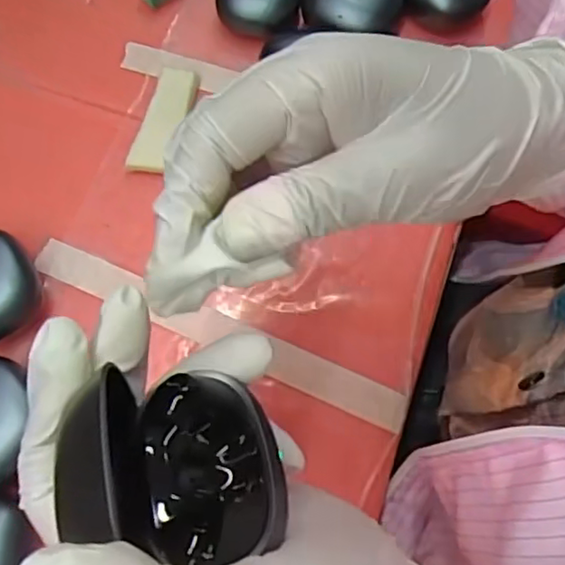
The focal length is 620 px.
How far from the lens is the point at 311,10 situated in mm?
373

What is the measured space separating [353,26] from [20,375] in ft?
0.875

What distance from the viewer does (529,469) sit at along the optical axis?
19.5 cm

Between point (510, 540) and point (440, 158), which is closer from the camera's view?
point (440, 158)

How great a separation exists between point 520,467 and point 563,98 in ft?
0.381

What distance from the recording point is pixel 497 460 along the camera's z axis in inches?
8.32

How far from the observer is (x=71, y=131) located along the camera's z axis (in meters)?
0.362

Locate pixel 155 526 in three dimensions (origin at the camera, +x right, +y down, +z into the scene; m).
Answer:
(-0.034, 0.065, 0.166)

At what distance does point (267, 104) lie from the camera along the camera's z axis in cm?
16.5

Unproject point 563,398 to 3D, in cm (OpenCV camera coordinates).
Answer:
(9.7, 4.0, 21.8)

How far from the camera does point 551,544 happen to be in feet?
0.610

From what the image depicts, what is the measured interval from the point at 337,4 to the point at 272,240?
9.49 inches

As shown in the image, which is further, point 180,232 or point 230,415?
point 230,415

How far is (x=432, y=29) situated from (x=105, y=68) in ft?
0.665

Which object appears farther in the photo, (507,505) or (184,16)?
(184,16)

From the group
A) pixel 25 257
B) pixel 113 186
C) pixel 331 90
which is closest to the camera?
pixel 331 90

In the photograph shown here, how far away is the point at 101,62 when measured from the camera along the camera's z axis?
37.5 cm

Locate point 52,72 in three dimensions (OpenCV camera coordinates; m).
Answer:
(-0.139, -0.126, 0.371)

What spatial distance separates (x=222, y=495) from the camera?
17.7cm

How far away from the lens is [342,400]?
0.317 metres

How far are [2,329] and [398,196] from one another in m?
0.218

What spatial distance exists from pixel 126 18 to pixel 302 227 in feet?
0.919

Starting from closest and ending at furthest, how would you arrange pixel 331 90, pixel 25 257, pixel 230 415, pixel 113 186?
pixel 331 90
pixel 230 415
pixel 25 257
pixel 113 186
